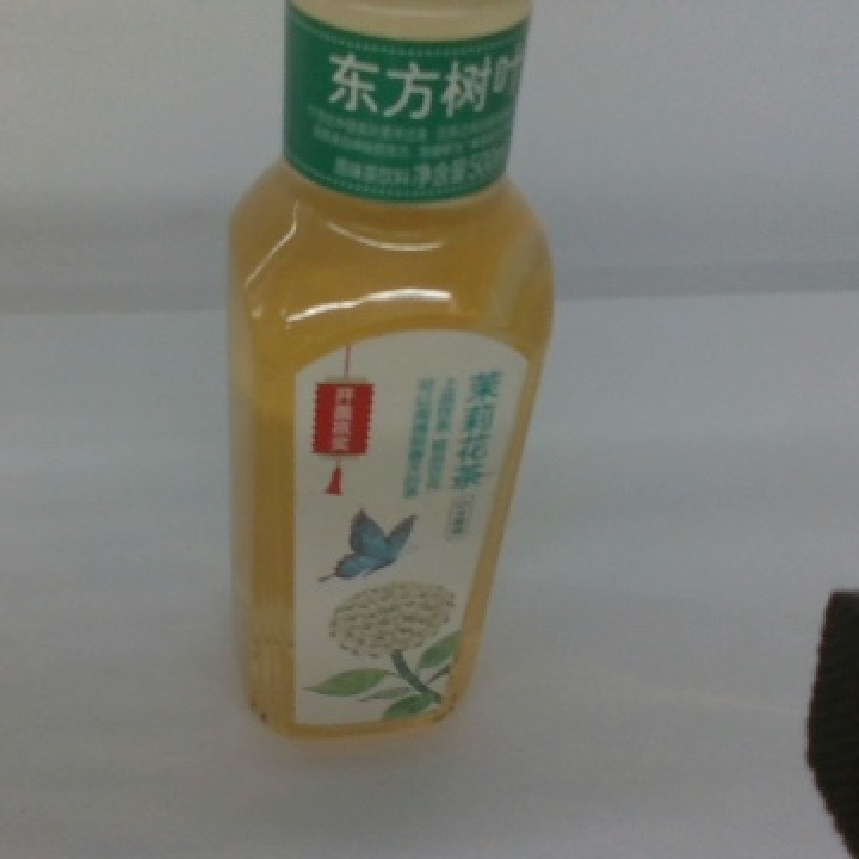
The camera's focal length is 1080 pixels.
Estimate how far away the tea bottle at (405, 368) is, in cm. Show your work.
True span ≈ 5.9 cm
Opposite edges: (232, 368), (542, 368)
Apparent span = 542 - 232 = 310 px
Distance = focal length · true span / apparent span = 1080 · 5.9 / 310 = 20.6 cm
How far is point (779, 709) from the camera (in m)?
0.295
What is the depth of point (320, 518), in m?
0.218
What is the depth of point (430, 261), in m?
0.187
